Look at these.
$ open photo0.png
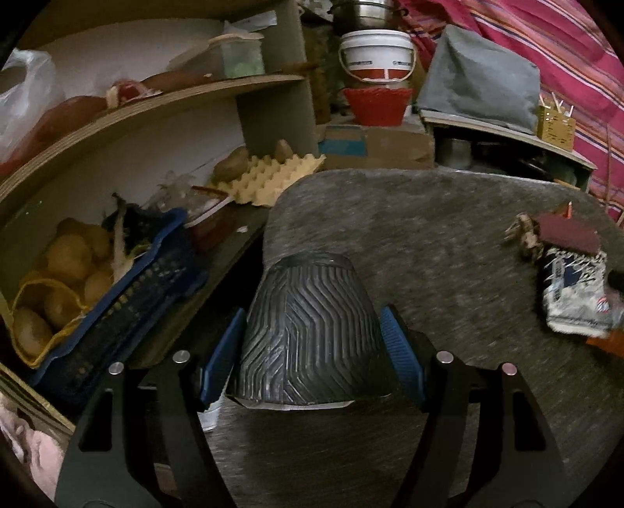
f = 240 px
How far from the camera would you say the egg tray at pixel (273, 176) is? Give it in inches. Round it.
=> 24 inches
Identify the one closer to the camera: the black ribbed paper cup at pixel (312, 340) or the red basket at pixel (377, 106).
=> the black ribbed paper cup
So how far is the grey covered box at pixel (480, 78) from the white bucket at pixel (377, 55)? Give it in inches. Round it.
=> 15 inches
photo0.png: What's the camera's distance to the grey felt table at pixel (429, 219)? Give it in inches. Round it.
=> 11 inches
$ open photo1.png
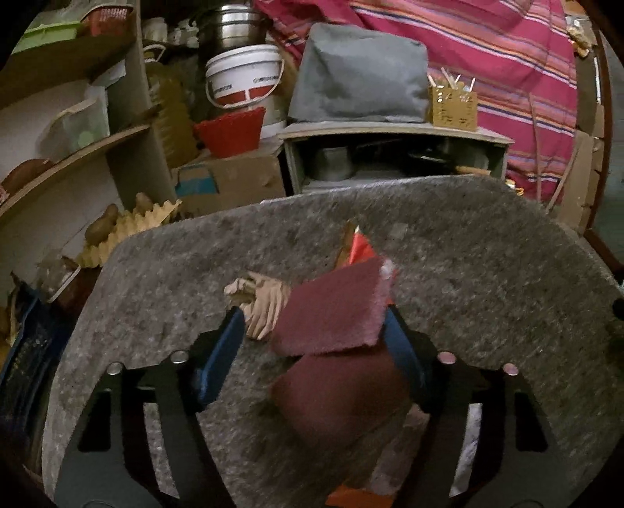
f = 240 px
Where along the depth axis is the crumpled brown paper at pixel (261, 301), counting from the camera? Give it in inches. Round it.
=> 7 inches
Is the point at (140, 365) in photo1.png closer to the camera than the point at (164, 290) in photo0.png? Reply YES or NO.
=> YES
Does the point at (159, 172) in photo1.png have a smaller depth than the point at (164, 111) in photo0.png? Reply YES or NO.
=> NO
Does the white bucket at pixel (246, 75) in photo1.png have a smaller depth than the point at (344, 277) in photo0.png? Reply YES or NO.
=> NO
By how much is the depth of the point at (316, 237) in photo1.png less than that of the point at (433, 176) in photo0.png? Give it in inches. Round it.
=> 3 inches
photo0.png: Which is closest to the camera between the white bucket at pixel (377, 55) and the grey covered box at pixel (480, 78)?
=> the grey covered box
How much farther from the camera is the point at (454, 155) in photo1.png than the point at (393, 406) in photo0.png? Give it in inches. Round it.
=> 24 inches
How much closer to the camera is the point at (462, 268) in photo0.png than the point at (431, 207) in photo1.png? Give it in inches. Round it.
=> 4 inches
